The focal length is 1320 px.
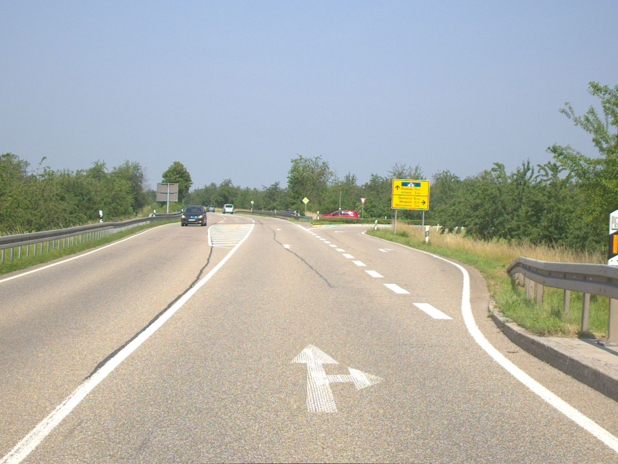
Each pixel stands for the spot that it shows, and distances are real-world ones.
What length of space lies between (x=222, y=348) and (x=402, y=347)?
1.97 meters

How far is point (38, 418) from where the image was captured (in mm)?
9041

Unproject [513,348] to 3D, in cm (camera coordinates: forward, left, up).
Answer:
(1422, -219, -124)

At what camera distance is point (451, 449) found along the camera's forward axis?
826cm

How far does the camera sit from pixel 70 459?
7.64 m

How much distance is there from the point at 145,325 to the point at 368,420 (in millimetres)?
7008

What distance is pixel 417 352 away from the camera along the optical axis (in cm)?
1370

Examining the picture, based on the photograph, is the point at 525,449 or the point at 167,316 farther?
the point at 167,316

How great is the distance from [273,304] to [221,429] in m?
10.6

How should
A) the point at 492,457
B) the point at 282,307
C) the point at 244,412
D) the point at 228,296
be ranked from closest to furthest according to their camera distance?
the point at 492,457, the point at 244,412, the point at 282,307, the point at 228,296

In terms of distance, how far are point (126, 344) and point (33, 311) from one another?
4565 mm

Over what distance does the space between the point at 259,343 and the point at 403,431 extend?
5422 millimetres

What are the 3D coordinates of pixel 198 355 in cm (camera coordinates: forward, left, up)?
(1299, 109, -120)

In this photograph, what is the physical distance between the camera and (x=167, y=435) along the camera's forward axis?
28.0 ft

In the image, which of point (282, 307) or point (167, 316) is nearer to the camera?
point (167, 316)

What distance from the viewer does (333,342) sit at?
47.3 feet

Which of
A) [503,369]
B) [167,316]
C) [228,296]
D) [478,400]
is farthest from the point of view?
[228,296]

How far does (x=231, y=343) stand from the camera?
14.1m

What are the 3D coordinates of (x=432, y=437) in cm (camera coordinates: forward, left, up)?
(868, -81, -134)

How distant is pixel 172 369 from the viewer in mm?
11771

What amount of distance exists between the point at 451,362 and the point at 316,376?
5.80 ft

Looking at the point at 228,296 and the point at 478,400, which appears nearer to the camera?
the point at 478,400

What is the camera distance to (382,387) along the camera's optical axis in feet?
35.7
